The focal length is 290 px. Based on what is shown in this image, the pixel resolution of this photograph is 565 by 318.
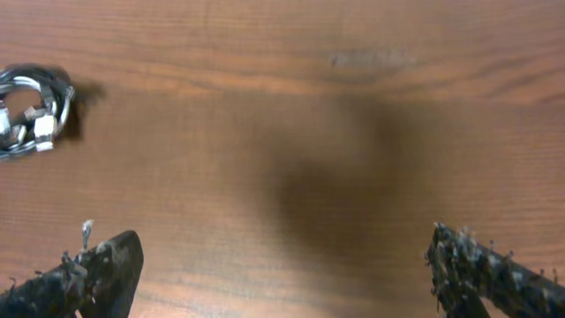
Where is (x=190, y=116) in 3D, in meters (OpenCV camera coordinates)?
(-0.080, -0.037, 0.255)

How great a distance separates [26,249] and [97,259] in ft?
0.691

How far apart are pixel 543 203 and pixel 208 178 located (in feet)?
0.867

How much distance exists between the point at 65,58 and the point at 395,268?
0.353 m

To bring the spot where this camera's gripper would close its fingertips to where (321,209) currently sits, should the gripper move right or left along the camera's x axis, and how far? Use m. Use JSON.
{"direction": "right", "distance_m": 0.033}

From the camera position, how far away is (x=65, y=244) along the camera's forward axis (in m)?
0.219

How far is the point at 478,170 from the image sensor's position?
0.759ft

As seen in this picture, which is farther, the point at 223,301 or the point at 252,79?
the point at 252,79

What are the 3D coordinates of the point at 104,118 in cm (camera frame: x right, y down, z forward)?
(-15.8, -3.5, 25.6)

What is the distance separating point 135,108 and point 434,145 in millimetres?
265

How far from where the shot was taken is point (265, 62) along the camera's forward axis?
0.273 meters

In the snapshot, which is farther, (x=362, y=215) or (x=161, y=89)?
(x=161, y=89)

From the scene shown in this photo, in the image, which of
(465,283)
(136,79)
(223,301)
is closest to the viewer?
(465,283)

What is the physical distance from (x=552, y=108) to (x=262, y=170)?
259 mm

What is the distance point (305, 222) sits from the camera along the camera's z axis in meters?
0.221

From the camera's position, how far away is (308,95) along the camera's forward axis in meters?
0.259

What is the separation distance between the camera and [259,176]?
234 millimetres

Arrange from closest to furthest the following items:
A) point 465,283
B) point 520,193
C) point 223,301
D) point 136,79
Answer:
point 465,283
point 223,301
point 520,193
point 136,79

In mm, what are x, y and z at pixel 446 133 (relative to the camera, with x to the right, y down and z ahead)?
(142, -20, 243)

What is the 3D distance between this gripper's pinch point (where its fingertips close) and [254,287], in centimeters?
12.7

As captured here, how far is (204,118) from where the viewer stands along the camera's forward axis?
253 millimetres

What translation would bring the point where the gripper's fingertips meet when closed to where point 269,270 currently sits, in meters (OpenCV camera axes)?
(-0.007, 0.048, 0.115)

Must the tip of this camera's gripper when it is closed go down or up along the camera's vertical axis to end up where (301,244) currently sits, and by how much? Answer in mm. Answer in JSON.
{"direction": "down", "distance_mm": 30}

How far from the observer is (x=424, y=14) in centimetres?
28.9

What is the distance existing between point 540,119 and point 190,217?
0.307m

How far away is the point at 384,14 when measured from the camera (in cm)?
29.0
